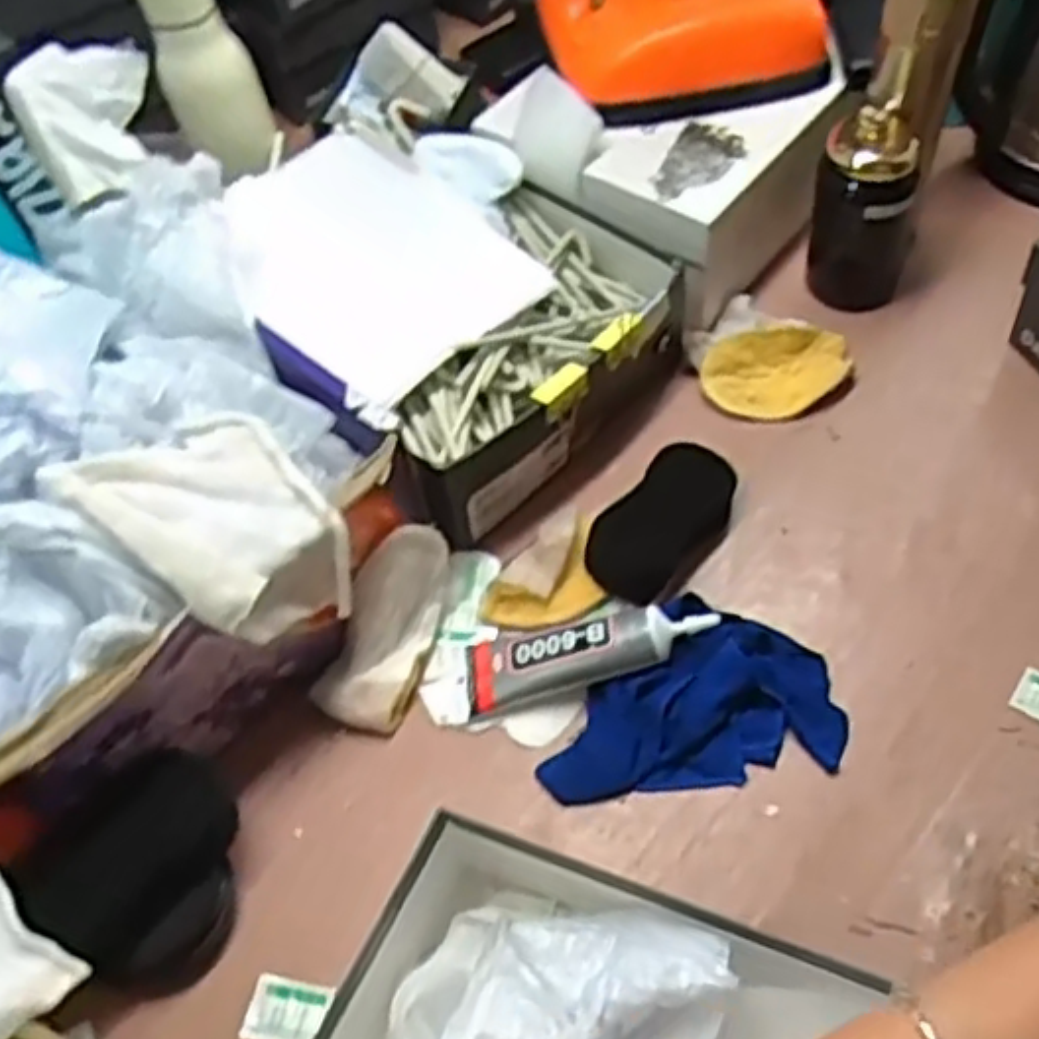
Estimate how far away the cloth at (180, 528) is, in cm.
64.6
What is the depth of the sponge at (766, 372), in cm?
88.1
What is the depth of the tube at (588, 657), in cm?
73.6
